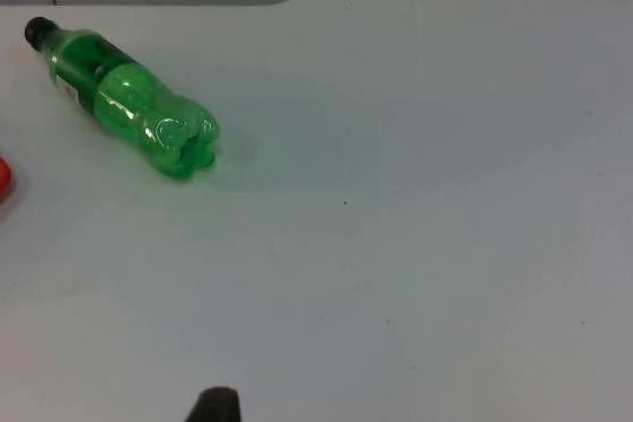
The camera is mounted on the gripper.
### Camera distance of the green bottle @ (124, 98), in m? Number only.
0.544

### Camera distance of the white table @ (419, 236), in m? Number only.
0.508

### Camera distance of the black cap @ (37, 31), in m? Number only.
0.635

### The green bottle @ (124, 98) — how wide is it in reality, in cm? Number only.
5.8

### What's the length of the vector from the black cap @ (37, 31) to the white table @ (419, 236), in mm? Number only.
395

